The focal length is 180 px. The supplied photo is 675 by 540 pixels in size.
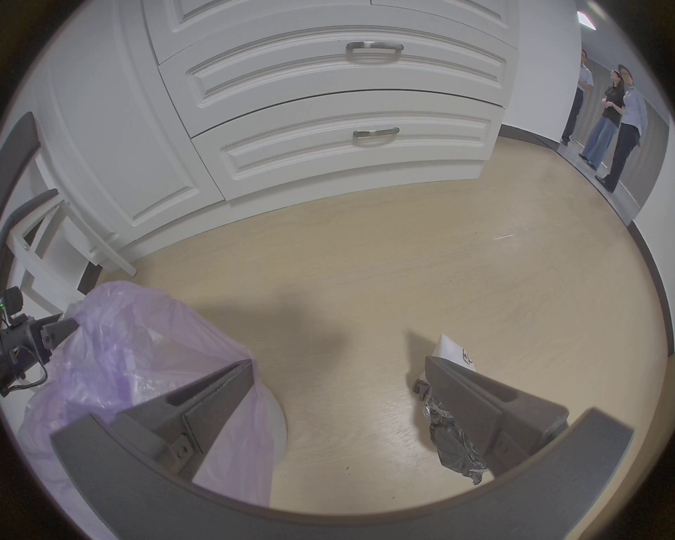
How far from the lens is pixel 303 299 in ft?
1.10

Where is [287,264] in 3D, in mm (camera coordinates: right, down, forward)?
(-108, -14, 386)

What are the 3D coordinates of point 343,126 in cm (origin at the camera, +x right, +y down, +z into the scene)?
(1.3, -31.0, 33.0)

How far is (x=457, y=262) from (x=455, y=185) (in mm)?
317

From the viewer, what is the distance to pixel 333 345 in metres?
0.28

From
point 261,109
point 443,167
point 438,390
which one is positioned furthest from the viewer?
point 443,167

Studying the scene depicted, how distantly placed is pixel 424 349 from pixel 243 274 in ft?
1.28

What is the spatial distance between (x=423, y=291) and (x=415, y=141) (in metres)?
0.36

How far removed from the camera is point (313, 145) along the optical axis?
13.97 inches

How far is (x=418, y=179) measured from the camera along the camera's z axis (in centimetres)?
48.2

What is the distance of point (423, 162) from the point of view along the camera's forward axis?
43.3 centimetres

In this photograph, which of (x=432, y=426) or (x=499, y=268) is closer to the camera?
(x=432, y=426)

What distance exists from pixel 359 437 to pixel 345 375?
9.7 centimetres

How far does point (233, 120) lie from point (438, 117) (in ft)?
1.50

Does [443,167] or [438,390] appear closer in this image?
[438,390]

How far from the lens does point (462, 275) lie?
1.056ft

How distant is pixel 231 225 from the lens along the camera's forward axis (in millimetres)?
488

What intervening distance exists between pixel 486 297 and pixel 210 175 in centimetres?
65.8

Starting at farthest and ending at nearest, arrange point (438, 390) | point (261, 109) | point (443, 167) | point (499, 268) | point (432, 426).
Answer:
point (443, 167), point (499, 268), point (261, 109), point (432, 426), point (438, 390)

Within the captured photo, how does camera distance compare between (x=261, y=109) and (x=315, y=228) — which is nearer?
(x=261, y=109)

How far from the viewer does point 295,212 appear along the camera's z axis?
0.48 meters

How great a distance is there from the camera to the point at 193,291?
376 millimetres

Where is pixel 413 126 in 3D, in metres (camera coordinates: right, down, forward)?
(0.179, -0.339, 0.340)
